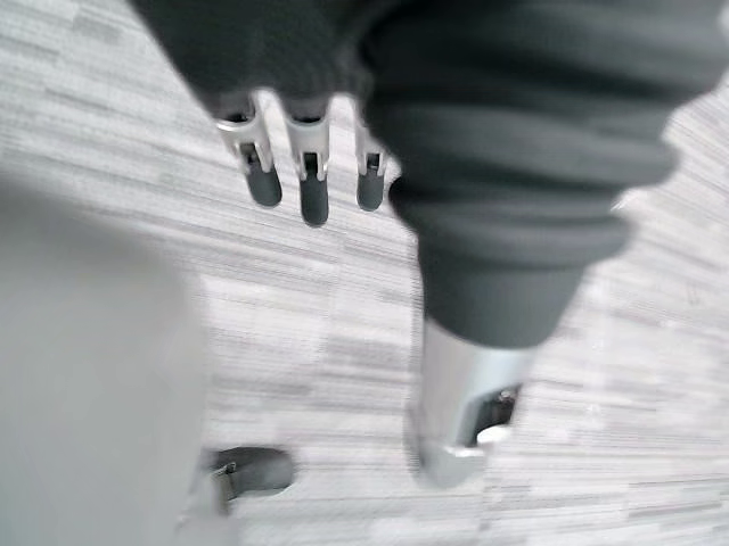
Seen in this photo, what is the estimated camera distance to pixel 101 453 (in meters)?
0.133

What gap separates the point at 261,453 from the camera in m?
0.548

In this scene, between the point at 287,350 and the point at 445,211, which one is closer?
the point at 445,211

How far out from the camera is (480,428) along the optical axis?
0.290 feet

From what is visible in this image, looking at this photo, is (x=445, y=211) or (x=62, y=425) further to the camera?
(x=62, y=425)

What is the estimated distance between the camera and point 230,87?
7.9cm

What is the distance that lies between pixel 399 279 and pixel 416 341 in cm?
12.6

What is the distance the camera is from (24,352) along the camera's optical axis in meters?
0.123

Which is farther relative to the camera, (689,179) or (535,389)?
(689,179)

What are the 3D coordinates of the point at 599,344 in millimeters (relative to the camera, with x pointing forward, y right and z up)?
(849, 559, -152)

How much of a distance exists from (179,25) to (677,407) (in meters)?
1.271

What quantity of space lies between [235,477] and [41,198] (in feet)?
1.683

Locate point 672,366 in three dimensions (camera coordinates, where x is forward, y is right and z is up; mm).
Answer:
(933, 814, -230)

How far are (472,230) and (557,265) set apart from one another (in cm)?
1.8

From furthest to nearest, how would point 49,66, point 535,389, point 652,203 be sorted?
point 652,203
point 535,389
point 49,66

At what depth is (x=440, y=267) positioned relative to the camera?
0.071 meters

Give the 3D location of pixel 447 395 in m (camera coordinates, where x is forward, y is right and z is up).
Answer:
(0.085, 0.018, -0.028)

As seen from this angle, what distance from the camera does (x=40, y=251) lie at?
0.133 m

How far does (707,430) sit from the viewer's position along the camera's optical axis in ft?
3.150

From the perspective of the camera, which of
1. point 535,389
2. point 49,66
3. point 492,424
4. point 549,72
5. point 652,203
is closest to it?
point 549,72

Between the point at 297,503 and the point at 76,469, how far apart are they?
1.719 feet

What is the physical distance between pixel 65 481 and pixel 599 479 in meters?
1.021

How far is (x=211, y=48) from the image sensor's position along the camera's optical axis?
68mm
